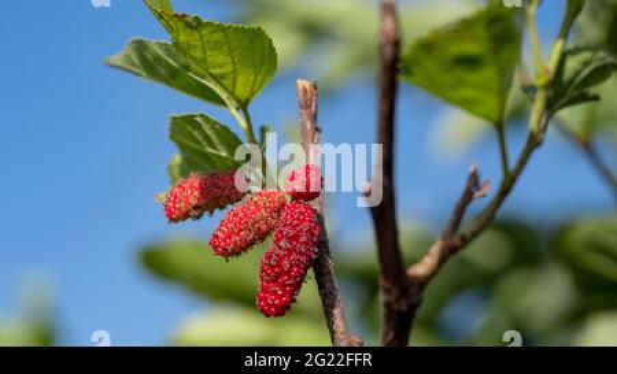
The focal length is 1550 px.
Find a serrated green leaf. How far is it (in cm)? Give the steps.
Pixel: (163, 67)
Endpoints: (124, 50), (224, 102)
Apparent size = √((224 - 124)² + (102 - 50)²) = 113 px
True size ≈ 2.6 cm
Distance from the camera = focal length × true size / apparent size = 1550 × 2.6 / 113 = 35.7 cm
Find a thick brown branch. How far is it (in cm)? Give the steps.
Pixel: (318, 203)
Endpoints: (302, 80), (340, 345)
Apparent size = √((340 - 302)² + (345 - 80)²) = 268 px
True size ≈ 5.4 cm
Distance from the camera = focal length × true size / apparent size = 1550 × 5.4 / 268 = 31.2 cm
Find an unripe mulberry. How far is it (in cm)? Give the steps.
Pixel: (288, 259)
Endpoints: (268, 315), (307, 204)
Apparent size = √((307 - 268)² + (315 - 204)²) = 118 px
True size ≈ 2.4 cm
Distance from the camera = focal length × true size / apparent size = 1550 × 2.4 / 118 = 31.5 cm
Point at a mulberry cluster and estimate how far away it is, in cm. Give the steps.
Pixel: (259, 226)
Endpoints: (184, 178), (311, 262)
Apparent size = √((311 - 184)² + (262 - 178)²) = 152 px
True size ≈ 3.2 cm
Distance from the camera = focal length × true size / apparent size = 1550 × 3.2 / 152 = 32.6 cm
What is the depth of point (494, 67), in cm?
34.5
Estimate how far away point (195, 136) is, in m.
0.35
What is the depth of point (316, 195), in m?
0.32
